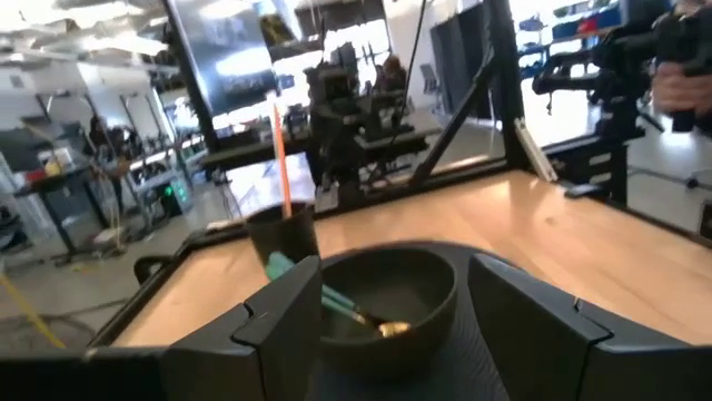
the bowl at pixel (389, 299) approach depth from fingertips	22.4 cm
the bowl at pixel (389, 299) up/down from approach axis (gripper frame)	down 16.6 cm
